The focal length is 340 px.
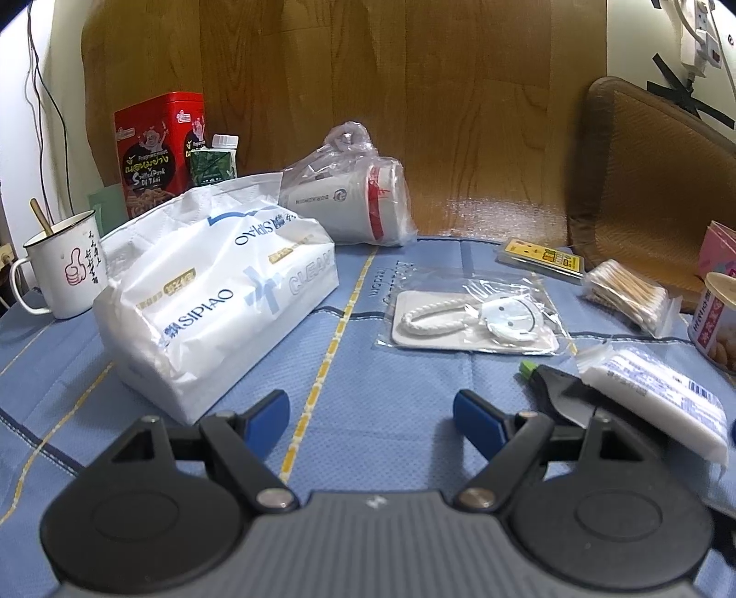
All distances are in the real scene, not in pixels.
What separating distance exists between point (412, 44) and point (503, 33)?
11.0cm

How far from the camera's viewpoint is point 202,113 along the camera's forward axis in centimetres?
31.7

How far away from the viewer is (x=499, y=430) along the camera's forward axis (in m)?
0.101

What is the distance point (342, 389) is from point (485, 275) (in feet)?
0.575

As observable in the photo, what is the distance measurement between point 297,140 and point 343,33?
150 millimetres

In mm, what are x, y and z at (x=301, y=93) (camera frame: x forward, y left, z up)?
(345, 91, 269)

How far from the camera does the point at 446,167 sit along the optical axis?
38.6cm

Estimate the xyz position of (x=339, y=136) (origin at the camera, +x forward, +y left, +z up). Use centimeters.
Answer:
(34.6, 4.1, 20.0)

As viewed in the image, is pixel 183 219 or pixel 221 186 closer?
pixel 183 219

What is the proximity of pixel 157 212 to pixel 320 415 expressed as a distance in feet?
0.446

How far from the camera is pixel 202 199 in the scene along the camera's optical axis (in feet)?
0.563

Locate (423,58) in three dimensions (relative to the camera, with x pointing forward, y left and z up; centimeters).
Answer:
(31.2, -5.5, 29.6)

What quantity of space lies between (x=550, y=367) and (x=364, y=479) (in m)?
0.113

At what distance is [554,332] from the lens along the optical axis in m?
0.213

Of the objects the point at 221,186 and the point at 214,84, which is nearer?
the point at 221,186

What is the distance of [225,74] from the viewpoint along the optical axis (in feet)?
1.075

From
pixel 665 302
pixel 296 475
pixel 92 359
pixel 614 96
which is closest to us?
pixel 296 475

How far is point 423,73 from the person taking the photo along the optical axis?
32.3cm

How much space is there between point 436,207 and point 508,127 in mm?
140

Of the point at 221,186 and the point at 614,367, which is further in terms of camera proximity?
the point at 221,186

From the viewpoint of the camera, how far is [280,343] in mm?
205

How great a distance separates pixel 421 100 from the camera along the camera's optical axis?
343mm

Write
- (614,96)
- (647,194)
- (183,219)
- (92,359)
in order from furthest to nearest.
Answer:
(647,194) → (614,96) → (92,359) → (183,219)
